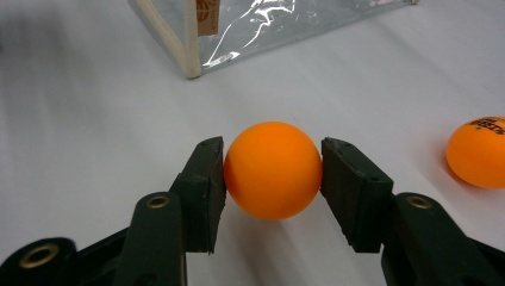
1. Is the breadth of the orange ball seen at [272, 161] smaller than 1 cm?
no
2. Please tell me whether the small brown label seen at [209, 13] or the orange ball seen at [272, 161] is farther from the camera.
the small brown label
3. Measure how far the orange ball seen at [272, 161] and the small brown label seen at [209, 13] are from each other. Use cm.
13.2 cm
